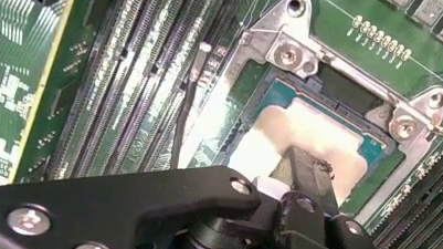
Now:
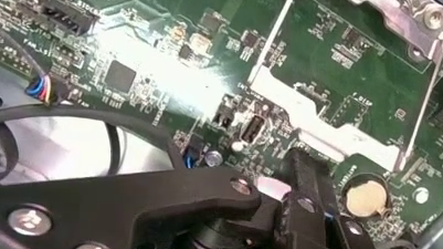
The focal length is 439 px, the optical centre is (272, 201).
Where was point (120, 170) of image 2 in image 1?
out of view
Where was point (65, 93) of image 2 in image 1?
out of view
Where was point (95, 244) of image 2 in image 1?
on the gripper
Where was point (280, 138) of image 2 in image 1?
out of view
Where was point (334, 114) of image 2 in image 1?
out of view
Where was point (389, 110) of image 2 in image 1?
out of view
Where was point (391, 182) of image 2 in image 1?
out of view
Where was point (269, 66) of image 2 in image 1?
out of view
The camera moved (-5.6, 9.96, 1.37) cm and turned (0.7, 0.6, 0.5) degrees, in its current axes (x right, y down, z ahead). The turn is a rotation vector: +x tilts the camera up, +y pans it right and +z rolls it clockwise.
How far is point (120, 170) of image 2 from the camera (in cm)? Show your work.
Same point in image 1: out of view, so can't triangulate
Estimated depth: about 22.7 cm
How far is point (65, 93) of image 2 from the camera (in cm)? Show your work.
Same point in image 1: out of view, so can't triangulate
Estimated depth: about 19.2 cm
